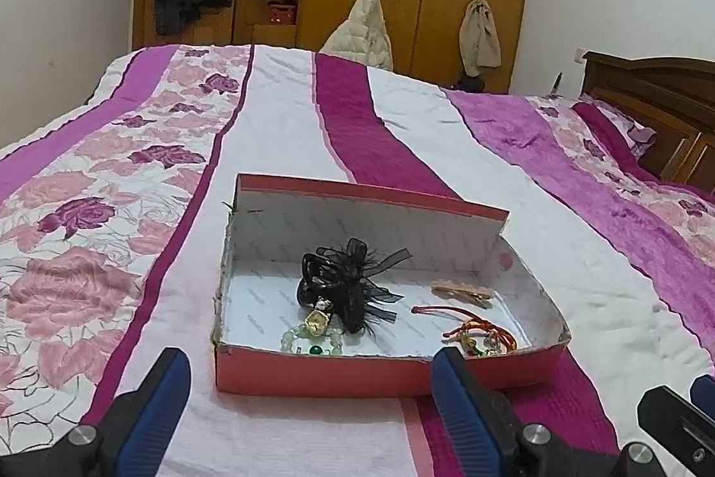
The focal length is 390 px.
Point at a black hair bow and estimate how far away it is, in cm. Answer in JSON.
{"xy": [336, 276], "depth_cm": 31.1}
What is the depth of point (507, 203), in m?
0.60
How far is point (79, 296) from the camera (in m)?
0.29
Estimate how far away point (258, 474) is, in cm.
19.7
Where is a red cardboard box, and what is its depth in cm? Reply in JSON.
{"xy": [282, 219], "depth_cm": 35.4}
